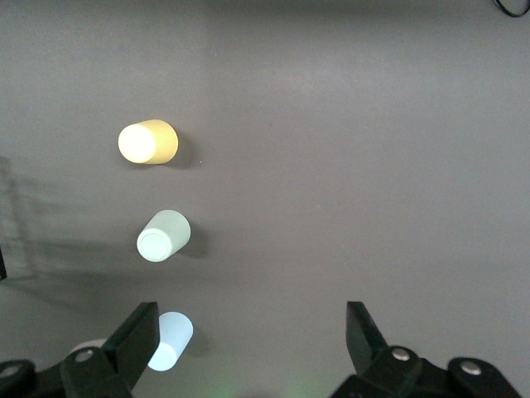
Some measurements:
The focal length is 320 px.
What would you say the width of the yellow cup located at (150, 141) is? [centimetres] about 6.9cm
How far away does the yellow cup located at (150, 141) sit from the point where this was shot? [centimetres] about 47.1cm
